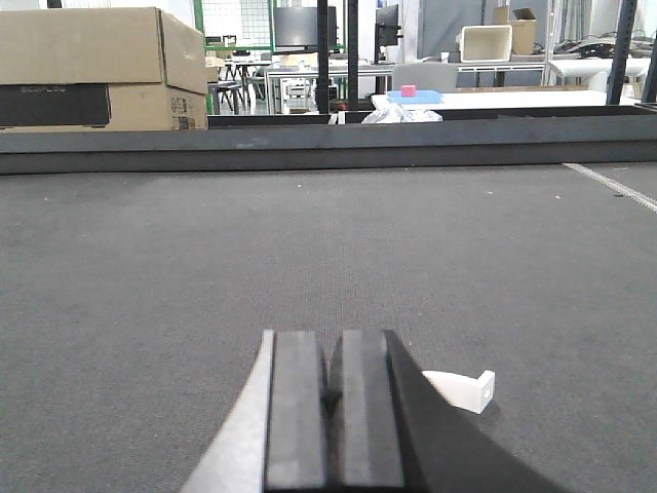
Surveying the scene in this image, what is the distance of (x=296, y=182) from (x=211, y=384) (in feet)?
1.84

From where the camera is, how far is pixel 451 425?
81mm

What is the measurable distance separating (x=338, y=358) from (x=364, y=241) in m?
0.54

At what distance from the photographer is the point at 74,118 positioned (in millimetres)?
999

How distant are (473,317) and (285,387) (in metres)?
0.39

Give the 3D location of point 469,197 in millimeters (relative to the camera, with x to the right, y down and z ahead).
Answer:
(220, -50, 789)

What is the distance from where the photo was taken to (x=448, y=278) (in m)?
0.53

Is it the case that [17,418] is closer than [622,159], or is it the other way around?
[17,418]

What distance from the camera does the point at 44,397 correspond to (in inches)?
14.95

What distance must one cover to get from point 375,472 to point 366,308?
410 millimetres

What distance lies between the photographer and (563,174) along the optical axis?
0.89m

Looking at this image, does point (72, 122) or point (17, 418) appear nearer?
point (17, 418)

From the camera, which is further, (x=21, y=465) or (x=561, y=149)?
(x=561, y=149)

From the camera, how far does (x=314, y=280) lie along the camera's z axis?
540 mm

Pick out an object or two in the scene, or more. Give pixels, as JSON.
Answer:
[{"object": "pink block", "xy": [409, 89]}]

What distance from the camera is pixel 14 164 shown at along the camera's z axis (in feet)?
3.33

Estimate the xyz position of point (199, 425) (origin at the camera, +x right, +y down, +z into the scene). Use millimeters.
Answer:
(-86, 132, 344)

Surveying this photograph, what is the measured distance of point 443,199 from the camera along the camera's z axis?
782 millimetres
